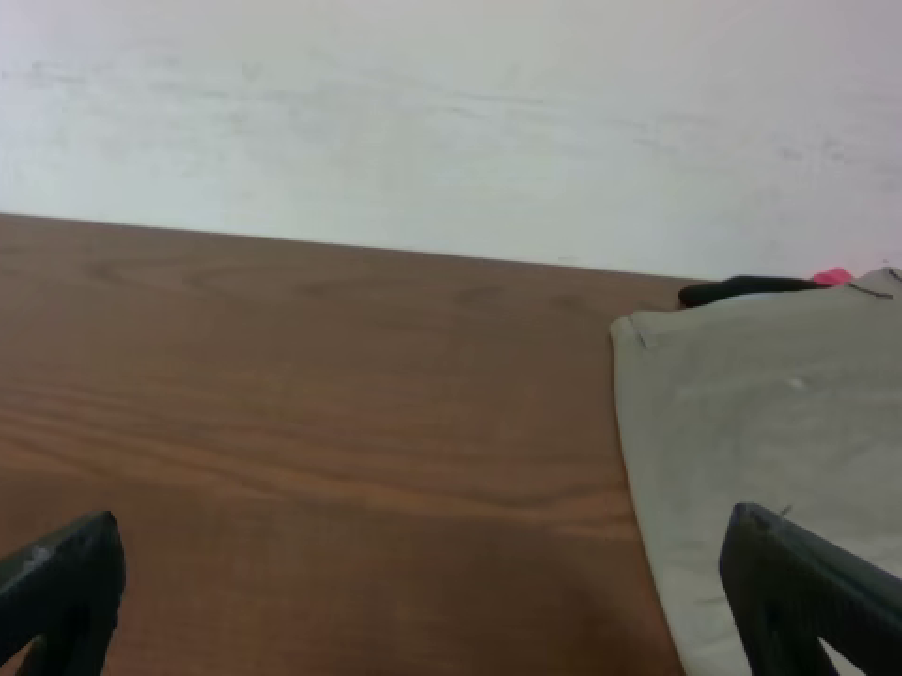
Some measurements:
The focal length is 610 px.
gripper tip distance to the grey garment located at (818, 404) (cm) = 40.8
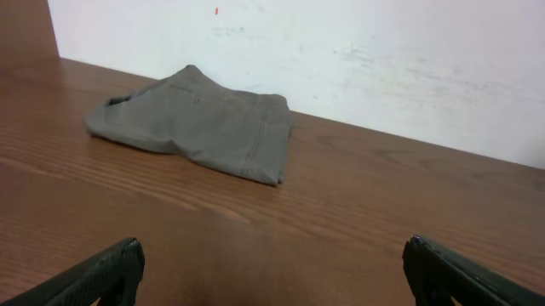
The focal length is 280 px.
gripper tip distance to the grey garment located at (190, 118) (cm) = 35.0
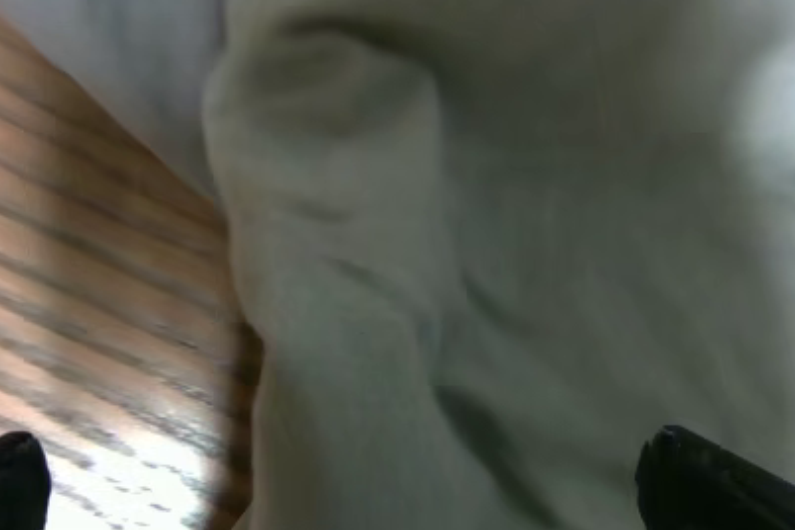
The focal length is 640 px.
gripper tip distance to the cloth located at (588, 99) (cm) = 11.3
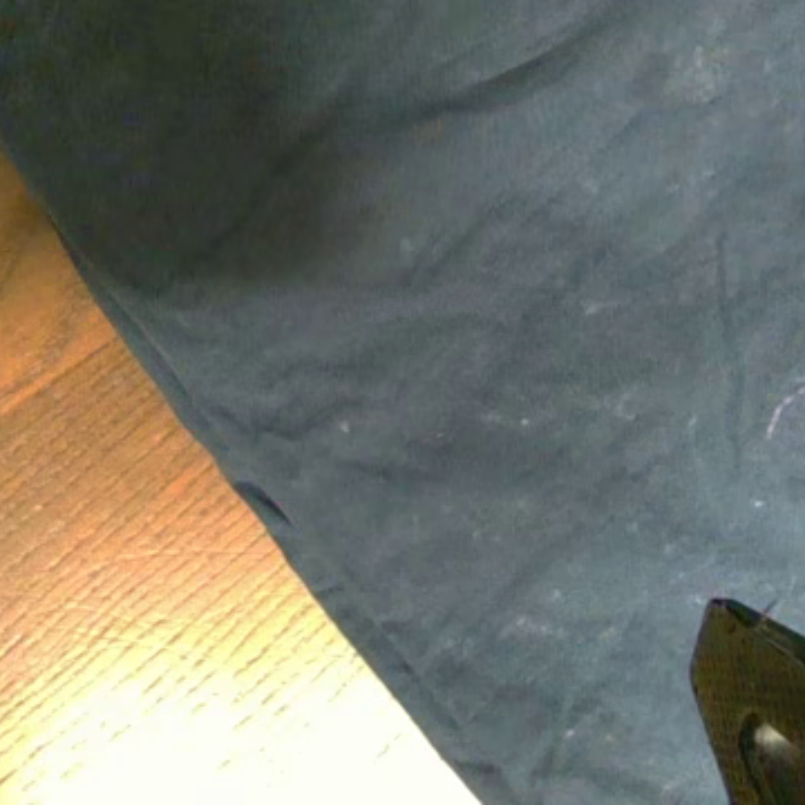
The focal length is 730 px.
gripper tip distance to the grey garment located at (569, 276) (cm) = 15.2
